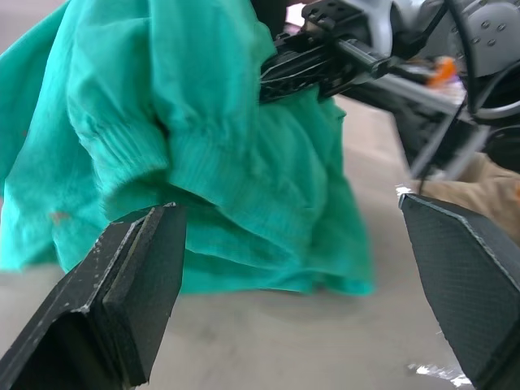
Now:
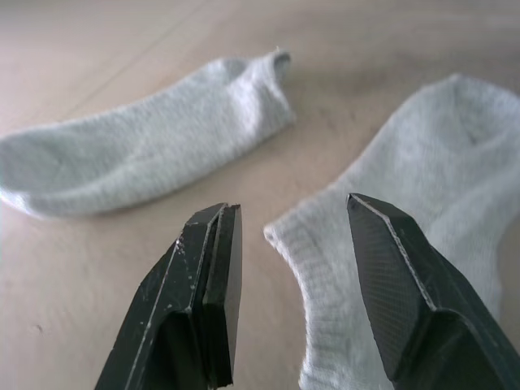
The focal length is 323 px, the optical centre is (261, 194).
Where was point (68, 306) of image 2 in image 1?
out of view
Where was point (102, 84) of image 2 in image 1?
out of view
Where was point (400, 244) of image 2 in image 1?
on the gripper
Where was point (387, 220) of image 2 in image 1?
on the gripper
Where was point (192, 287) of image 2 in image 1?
on the gripper
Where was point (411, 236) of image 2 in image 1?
on the gripper
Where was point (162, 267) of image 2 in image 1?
on the gripper
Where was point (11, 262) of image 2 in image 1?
out of view
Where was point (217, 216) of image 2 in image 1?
on the gripper
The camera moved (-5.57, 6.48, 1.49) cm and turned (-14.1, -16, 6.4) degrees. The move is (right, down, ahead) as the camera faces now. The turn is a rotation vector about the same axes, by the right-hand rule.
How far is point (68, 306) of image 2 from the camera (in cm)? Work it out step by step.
In image 1: out of view, so can't triangulate
Depth ~ 11.6 cm
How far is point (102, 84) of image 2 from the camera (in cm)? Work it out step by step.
In image 1: out of view, so can't triangulate
Depth ~ 20.9 cm
